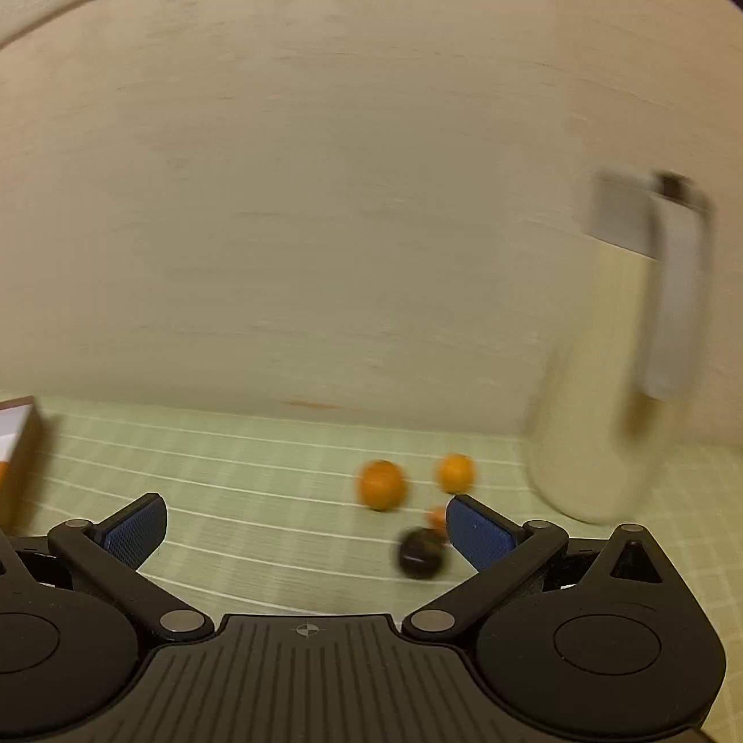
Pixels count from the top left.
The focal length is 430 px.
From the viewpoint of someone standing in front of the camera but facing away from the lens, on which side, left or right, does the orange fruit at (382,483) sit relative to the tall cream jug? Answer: Left.
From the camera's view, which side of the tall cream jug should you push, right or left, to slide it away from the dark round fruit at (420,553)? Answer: Left.
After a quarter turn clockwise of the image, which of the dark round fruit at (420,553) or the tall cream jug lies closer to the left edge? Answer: The dark round fruit.
